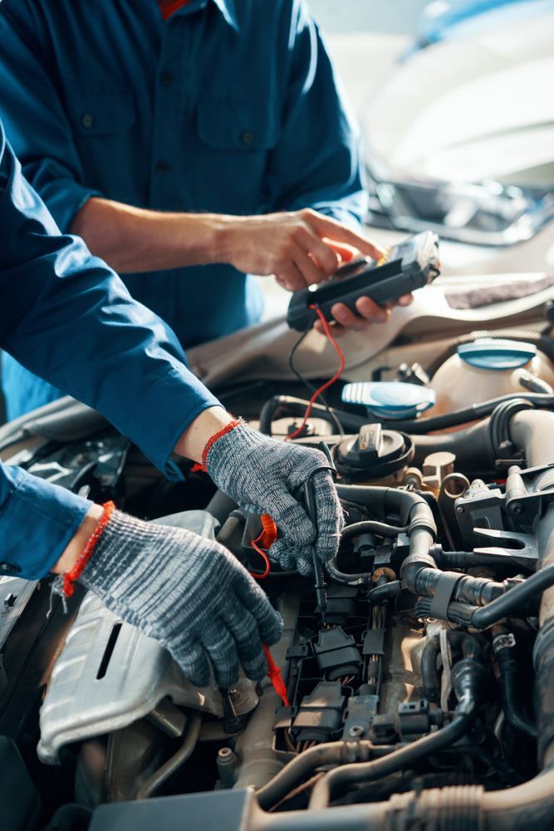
The actual distance between the black cable near (307, 381) and the black multimeter near (370, 279) is close to 6 inches.
As the crow flies, the rubber hose near (387, 763) to the aluminium engine part near (120, 672) is 10 inches.
Based on the photo, the length of the black multimeter near (370, 279) is estimated at 8 inches.
Width-wise, the gray knit glove near (183, 597) comes in at 4 inches.
